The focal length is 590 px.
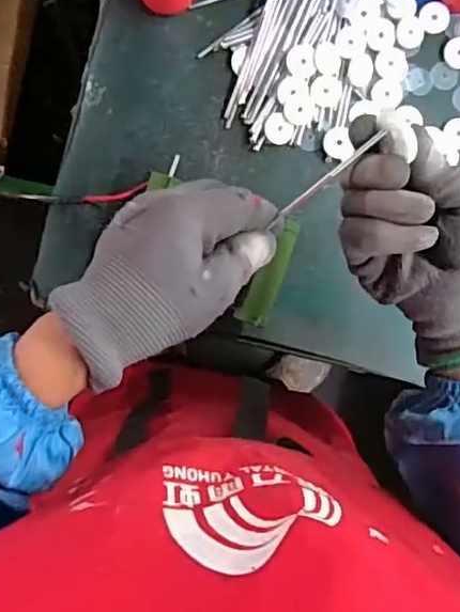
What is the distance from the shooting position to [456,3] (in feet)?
1.68

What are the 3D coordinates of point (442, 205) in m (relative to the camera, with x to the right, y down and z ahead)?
(0.117, -0.056, 0.319)

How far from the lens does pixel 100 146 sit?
511 mm

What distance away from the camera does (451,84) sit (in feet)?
1.70

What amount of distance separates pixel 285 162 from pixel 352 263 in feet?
0.69

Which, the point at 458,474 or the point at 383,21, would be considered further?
the point at 383,21

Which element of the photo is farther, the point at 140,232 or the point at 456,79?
the point at 456,79

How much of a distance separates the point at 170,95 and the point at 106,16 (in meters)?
0.09

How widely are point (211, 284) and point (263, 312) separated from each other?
0.19m

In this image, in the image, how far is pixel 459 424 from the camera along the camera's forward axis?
12.80 inches

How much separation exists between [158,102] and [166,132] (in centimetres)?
2.8

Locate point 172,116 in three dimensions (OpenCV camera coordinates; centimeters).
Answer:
(-5.0, -16.8, 51.2)

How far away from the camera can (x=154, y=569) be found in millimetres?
226

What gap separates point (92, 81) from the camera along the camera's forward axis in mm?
507

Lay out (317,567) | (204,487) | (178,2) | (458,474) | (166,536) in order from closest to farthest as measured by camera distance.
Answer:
(317,567)
(166,536)
(204,487)
(458,474)
(178,2)

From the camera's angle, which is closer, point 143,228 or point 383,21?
point 143,228

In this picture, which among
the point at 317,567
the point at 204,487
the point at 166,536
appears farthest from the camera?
the point at 204,487

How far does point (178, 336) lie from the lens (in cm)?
30.3

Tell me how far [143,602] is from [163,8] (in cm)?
46.0

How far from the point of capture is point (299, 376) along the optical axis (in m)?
1.24

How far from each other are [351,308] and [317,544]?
328 mm

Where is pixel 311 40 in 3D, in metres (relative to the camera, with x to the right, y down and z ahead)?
(0.071, -0.232, 0.494)

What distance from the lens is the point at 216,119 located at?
51.5 cm
